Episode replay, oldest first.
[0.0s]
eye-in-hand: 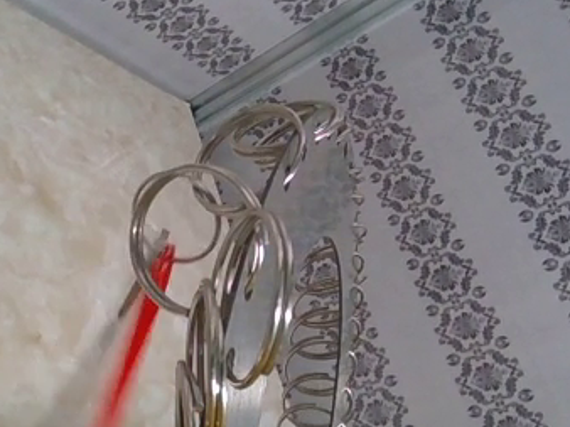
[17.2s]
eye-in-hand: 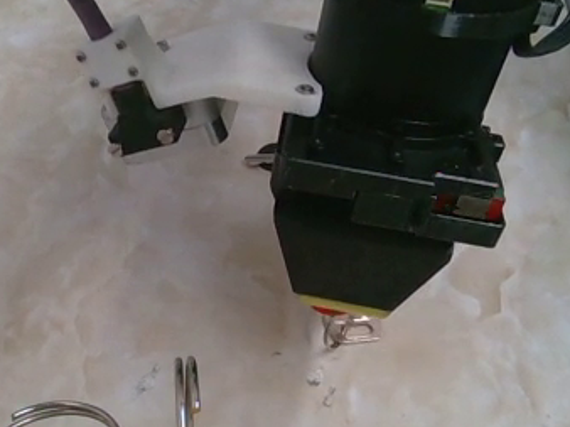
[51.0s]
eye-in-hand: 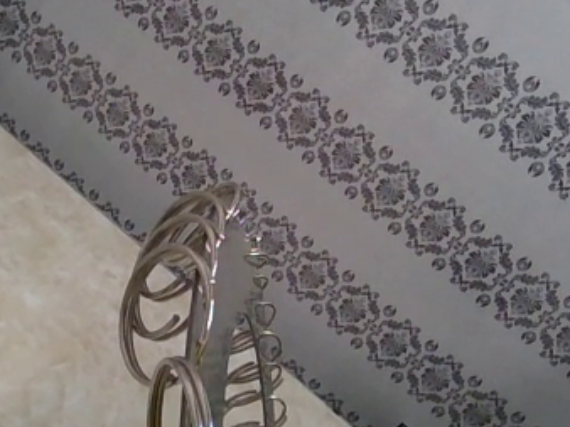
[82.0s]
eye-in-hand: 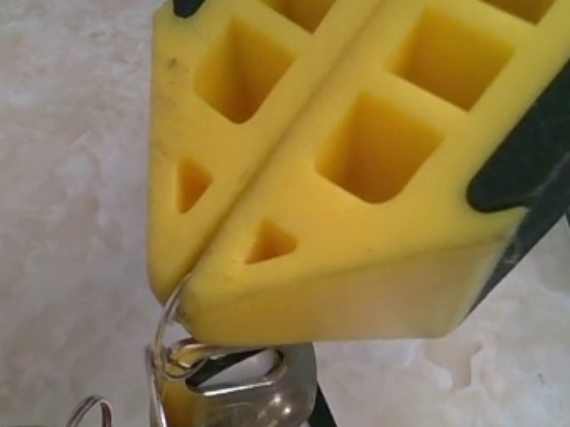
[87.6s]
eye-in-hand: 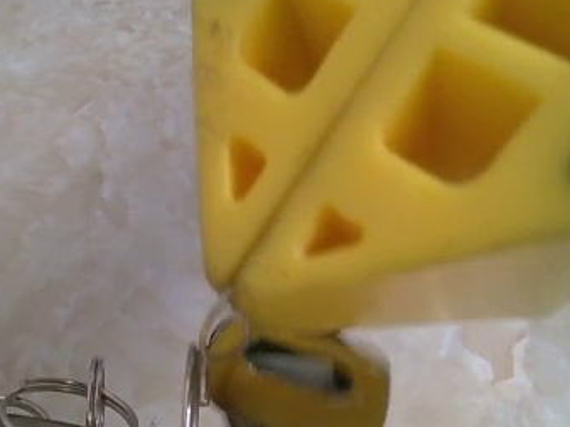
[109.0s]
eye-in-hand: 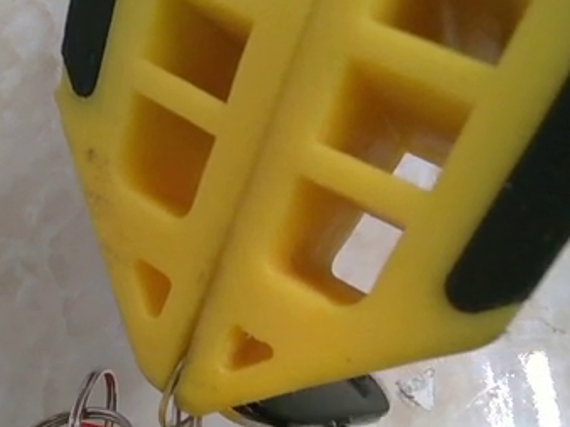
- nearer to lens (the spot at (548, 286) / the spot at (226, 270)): the spot at (226, 270)
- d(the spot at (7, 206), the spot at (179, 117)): 254 mm
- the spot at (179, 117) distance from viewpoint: 73 mm
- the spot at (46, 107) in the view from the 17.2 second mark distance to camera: 408 mm
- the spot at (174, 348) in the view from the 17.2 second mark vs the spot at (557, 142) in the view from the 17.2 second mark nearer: the spot at (174, 348) in the view from the 17.2 second mark
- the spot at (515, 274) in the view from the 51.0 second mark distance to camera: 717 mm
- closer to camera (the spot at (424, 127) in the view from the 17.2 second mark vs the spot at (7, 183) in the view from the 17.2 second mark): the spot at (424, 127) in the view from the 17.2 second mark
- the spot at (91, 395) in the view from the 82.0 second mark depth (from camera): 300 mm
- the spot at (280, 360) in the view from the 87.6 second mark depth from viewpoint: 100 mm
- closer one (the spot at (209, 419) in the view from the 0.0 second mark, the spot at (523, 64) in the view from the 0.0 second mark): the spot at (209, 419) in the view from the 0.0 second mark
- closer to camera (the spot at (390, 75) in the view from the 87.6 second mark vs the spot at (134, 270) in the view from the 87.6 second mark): the spot at (390, 75) in the view from the 87.6 second mark
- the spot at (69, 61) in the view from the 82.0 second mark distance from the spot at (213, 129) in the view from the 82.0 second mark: 488 mm
